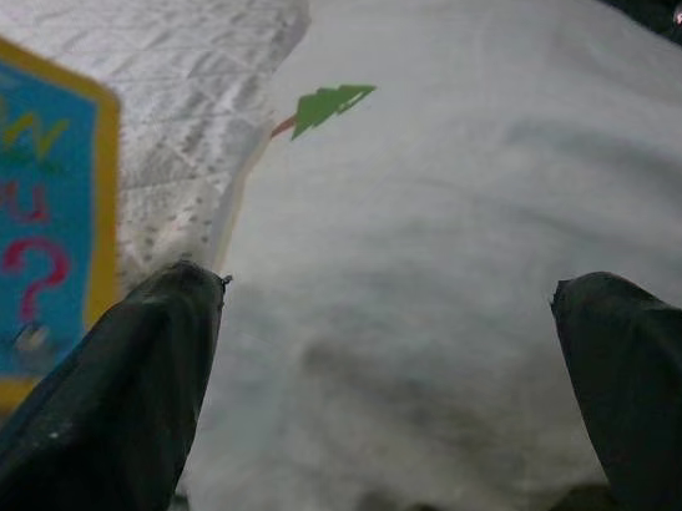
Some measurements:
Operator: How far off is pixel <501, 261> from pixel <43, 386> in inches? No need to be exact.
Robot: 6 in
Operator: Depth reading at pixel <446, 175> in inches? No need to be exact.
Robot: 8 in
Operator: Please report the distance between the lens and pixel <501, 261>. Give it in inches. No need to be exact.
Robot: 7 in
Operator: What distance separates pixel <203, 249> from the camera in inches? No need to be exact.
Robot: 14 in
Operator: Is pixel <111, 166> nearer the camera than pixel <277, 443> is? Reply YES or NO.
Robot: NO
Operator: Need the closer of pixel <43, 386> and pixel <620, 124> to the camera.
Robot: pixel <43, 386>
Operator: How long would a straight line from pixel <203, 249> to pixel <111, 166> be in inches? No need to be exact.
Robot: 4 in
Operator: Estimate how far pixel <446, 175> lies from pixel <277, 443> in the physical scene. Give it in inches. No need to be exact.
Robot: 5 in
